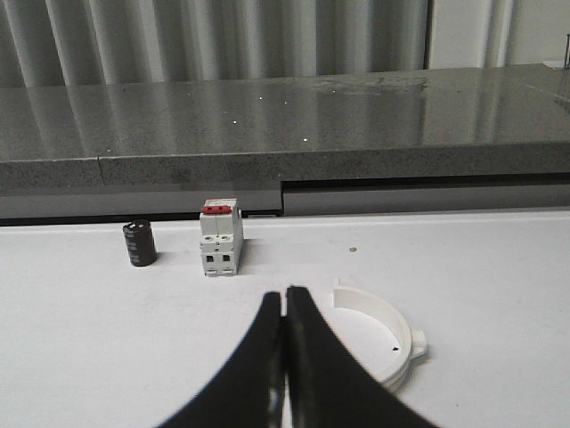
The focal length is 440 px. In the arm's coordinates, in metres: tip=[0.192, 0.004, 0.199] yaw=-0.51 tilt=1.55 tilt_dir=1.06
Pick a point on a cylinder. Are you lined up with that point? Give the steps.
Cylinder: at (137, 232)
Going straight down, the gripper lands: below the image
Error right in the image: about -0.172 m
Error up in the image: about 0.339 m
Image right, in the arm's axes = (cos(yaw), sin(yaw)) = (cos(-0.51), sin(-0.51)) = (0.873, -0.488)
Image up, in the arm's axes = (-sin(yaw), cos(yaw)) = (0.488, 0.873)
Move = error right * image right + error up * image up = -0.172 * (0.873, -0.488) + 0.339 * (0.488, 0.873) = (0.015, 0.380) m
Goal = tip + move = (0.192, 0.004) + (0.015, 0.380) = (0.207, 0.384) m
Distance to move = sqrt(0.015^2 + 0.380^2) = 0.380 m
Lined up (within 0.02 m)? 0.380 >= 0.02, so no
